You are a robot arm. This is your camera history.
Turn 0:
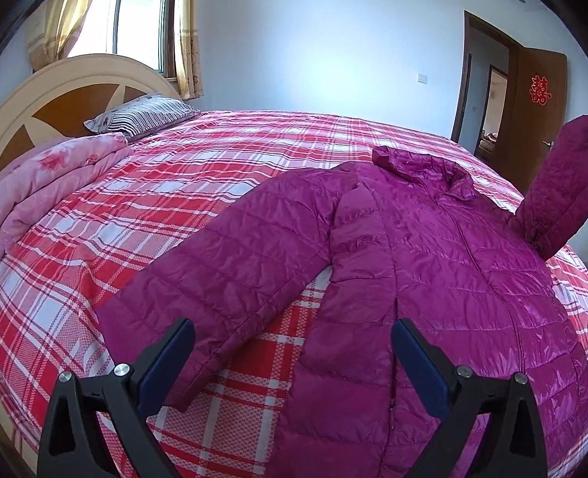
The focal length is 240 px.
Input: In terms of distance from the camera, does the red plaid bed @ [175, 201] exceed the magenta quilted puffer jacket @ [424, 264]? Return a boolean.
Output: true
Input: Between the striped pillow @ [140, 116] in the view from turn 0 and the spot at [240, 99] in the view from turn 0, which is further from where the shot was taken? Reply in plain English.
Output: Comparing the striped pillow @ [140, 116] in the view from turn 0 and the spot at [240, 99] in the view from turn 0, the more distant object is the spot at [240, 99] in the view from turn 0.
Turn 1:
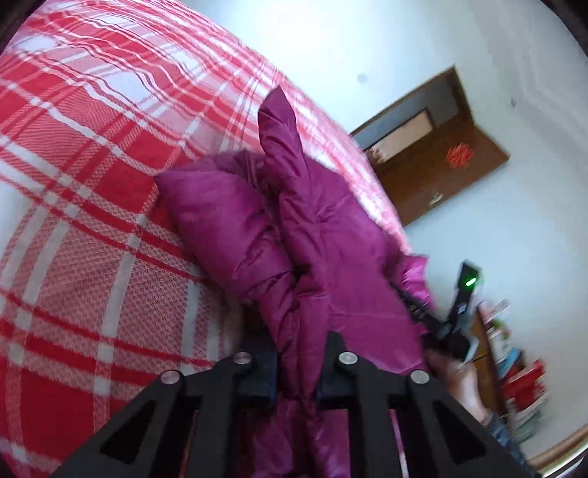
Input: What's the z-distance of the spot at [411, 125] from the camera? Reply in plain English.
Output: The spot at [411, 125] appears at a camera distance of 355.2 cm.
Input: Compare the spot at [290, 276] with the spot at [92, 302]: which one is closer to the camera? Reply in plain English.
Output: Weighing the spot at [290, 276] against the spot at [92, 302] for camera distance, the nearer is the spot at [92, 302].
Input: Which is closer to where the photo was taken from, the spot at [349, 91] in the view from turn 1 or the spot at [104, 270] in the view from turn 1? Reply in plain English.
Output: Out of the spot at [349, 91] in the view from turn 1 and the spot at [104, 270] in the view from turn 1, closest to the camera is the spot at [104, 270] in the view from turn 1.
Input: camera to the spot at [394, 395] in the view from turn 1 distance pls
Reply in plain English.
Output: The photo places the spot at [394, 395] in the view from turn 1 at a depth of 6.0 cm.
